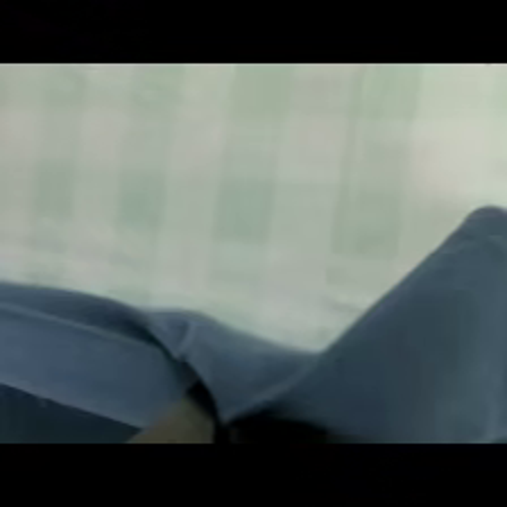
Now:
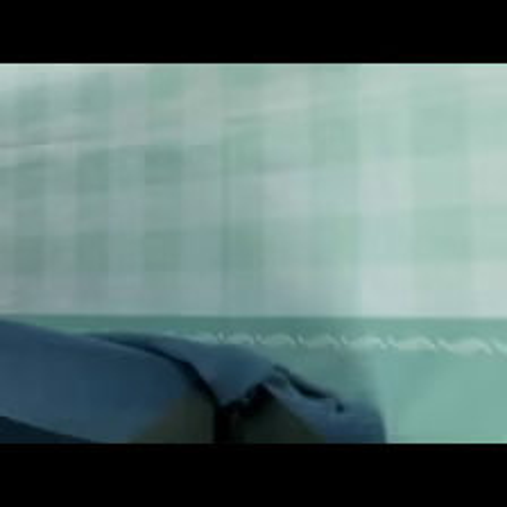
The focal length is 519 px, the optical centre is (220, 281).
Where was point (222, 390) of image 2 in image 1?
on the gripper
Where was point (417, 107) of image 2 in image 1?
out of view
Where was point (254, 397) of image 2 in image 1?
on the gripper
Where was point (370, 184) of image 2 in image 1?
out of view
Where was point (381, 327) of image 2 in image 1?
out of view
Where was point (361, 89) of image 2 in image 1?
out of view
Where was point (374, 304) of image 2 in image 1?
out of view
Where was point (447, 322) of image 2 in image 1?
out of view
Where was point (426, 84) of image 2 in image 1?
out of view
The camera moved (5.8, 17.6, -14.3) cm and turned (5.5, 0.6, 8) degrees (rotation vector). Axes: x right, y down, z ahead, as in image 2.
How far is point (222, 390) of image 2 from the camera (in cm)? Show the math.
Same point in image 1: it moves with the camera, so can't triangulate
Depth by eye ~ 17.7 cm
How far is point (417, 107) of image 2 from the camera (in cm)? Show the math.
Same point in image 1: out of view, so can't triangulate
Depth by eye ~ 40.9 cm
